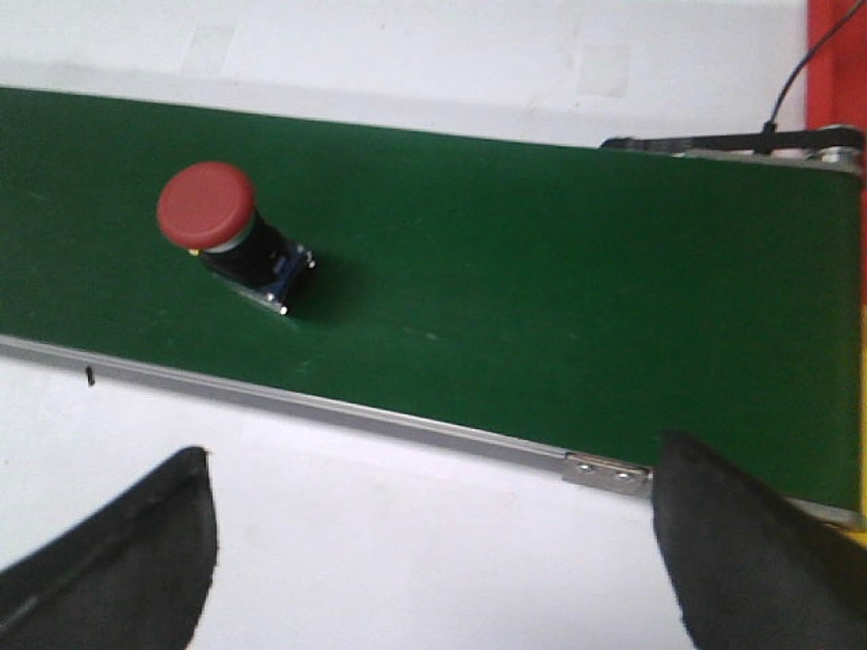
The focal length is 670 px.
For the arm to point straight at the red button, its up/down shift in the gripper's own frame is two centimetres up.
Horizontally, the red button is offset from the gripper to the left.
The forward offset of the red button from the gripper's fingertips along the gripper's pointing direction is fourteen centimetres.
